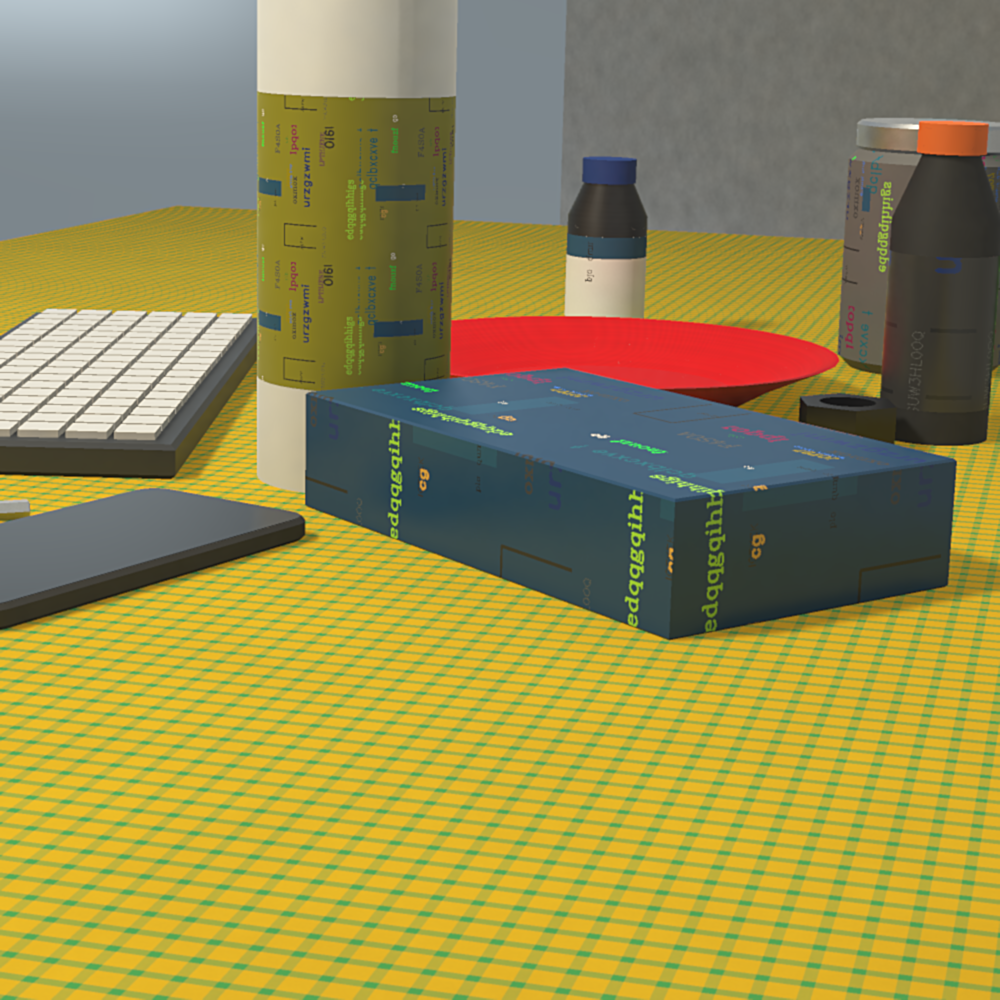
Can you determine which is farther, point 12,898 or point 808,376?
point 808,376

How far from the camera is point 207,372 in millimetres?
1024

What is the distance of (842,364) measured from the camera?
119.2 cm

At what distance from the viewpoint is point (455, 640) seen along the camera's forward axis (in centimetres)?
65.9

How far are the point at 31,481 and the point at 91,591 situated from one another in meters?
0.184

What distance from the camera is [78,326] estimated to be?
1141 millimetres

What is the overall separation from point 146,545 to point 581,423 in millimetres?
156

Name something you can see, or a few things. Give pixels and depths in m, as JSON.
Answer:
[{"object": "bottle", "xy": [606, 242], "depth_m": 1.214}, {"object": "keyboard", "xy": [116, 389], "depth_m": 0.963}]

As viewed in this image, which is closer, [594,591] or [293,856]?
[293,856]

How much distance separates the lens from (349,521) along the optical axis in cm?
80.2

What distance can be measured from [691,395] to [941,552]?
26.7 centimetres

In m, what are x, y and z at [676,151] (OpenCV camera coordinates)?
(0.498, -0.984, 6.257)

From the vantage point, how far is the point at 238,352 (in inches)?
42.94

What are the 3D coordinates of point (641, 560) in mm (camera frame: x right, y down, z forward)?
(43, 18, 669)

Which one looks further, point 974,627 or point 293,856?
point 974,627

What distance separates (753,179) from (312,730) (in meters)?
5.571

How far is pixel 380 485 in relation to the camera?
0.782 metres

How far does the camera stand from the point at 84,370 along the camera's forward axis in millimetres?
1025
